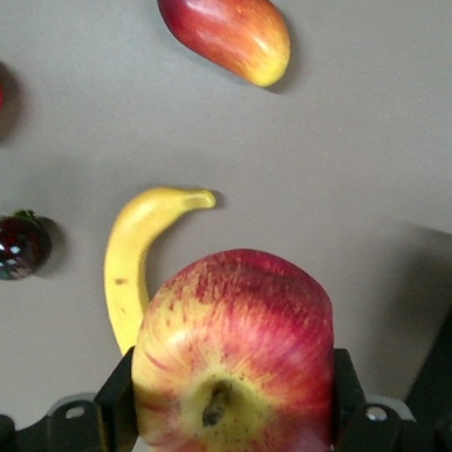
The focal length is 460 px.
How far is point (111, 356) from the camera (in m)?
0.458
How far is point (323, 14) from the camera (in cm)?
37.4
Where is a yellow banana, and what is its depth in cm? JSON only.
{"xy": [136, 260], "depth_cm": 39.7}
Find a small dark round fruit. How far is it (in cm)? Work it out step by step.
Location: (12, 246)
Opposite edges: (2, 216), (23, 277)
Size in the image = sqrt((23 - 2)**2 + (277 - 216)**2) = 65 px
Actual size ~ 5.8 cm
Depth = focal length * actual size / size in the image = 460 * 5.8 / 65 = 41.0 cm
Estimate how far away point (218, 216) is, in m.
0.417
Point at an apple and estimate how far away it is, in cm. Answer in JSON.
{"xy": [233, 365], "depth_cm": 12.7}
